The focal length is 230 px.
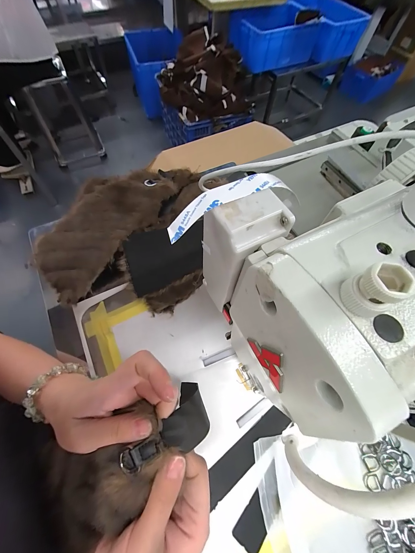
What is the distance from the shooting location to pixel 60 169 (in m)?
1.722

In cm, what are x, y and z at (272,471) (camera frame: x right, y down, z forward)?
(8.0, 24.0, 28.0)

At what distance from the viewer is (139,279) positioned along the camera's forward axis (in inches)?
15.58

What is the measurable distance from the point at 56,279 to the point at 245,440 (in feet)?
1.202

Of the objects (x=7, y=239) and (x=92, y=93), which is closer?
(x=7, y=239)

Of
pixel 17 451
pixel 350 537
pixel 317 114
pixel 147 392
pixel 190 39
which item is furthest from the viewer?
pixel 317 114

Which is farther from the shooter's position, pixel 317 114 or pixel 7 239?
pixel 317 114

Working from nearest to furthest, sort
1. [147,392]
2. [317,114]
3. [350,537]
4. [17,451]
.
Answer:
[147,392], [17,451], [350,537], [317,114]

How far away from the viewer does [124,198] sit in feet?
1.266

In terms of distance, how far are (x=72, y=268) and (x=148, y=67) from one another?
2213 mm

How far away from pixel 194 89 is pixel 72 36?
1.171 meters

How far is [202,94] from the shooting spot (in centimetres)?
138.3

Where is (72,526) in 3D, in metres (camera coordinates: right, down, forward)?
(-0.151, 0.279, 0.254)

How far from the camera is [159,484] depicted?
0.520ft

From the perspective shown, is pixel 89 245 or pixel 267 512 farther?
pixel 89 245

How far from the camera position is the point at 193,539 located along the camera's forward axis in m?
0.157

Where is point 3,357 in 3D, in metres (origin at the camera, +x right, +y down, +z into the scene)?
(-0.229, 0.091, 0.256)

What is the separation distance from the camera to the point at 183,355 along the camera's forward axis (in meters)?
0.343

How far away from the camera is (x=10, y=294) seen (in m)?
1.585

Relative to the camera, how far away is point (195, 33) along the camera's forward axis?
4.699 feet

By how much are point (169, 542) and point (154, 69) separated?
245.2cm

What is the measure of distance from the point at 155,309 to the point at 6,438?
0.672 feet

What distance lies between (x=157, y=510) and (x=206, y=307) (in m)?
0.246
